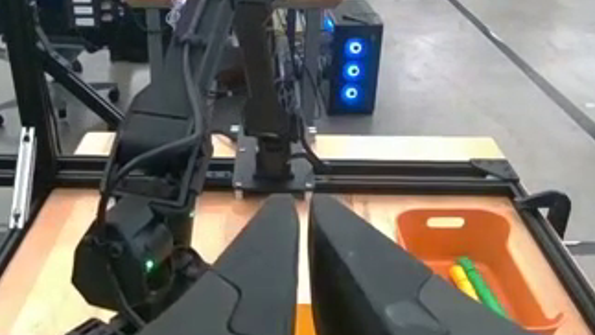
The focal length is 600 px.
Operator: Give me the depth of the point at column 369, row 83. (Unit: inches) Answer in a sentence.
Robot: Measured from the camera, the point at column 369, row 83 is 109.4 inches away.
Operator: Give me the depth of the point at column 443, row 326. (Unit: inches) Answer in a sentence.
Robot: Measured from the camera, the point at column 443, row 326 is 2.5 inches away.
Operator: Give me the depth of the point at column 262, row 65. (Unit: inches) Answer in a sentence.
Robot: Measured from the camera, the point at column 262, row 65 is 29.9 inches away.
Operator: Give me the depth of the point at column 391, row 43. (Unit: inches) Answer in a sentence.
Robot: Measured from the camera, the point at column 391, row 43 is 144.3 inches away.
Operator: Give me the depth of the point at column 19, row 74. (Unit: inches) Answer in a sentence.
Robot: Measured from the camera, the point at column 19, row 74 is 30.7 inches away.
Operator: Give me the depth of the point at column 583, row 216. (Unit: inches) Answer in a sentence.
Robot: Measured from the camera, the point at column 583, row 216 is 87.6 inches away.
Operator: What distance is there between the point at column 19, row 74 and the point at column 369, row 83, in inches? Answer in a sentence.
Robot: The point at column 19, row 74 and the point at column 369, row 83 sit about 84.0 inches from each other.
